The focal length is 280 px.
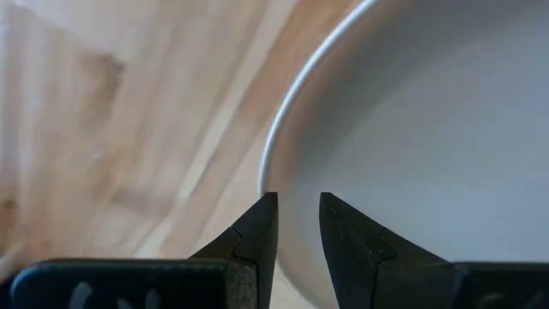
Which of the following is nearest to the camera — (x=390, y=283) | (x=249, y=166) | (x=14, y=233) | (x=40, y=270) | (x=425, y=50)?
(x=40, y=270)

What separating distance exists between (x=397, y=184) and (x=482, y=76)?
5.2cm

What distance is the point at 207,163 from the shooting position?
0.125 m

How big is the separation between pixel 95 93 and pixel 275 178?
82 mm

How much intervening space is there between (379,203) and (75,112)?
138 millimetres

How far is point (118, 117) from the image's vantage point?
0.117 meters

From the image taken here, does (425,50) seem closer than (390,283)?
No

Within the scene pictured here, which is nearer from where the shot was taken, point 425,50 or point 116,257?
point 425,50

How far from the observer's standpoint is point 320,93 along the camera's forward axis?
0.105 meters

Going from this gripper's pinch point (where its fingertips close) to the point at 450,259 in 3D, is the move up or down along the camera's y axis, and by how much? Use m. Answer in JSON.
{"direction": "down", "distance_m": 0.032}

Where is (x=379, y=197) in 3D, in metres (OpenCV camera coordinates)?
(0.046, 0.019, 0.125)

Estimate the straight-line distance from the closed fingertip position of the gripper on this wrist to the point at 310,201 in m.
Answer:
0.018

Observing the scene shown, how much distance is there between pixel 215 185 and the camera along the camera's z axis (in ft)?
0.432

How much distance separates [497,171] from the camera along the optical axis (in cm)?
11.4

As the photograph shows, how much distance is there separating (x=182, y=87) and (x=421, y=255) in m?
0.097

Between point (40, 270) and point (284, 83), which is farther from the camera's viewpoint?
point (284, 83)

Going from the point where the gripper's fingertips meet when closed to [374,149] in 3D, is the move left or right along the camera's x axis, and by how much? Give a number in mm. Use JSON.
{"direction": "right", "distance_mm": 31}

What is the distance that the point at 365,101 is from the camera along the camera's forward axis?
0.107 metres

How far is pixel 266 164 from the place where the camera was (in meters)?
0.118

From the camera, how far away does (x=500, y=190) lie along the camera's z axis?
118mm

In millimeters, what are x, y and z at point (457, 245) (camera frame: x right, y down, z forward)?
(87, 43, 133)

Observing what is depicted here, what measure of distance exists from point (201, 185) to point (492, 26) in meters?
0.129

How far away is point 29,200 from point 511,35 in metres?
0.226

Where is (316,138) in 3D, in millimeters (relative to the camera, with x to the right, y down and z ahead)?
(17, -7, 114)

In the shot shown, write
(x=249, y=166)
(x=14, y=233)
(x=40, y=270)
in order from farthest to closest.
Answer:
1. (x=14, y=233)
2. (x=249, y=166)
3. (x=40, y=270)

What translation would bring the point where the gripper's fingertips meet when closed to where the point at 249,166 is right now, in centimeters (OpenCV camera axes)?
(-2.2, -1.5, 1.5)

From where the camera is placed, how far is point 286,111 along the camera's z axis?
0.109 m
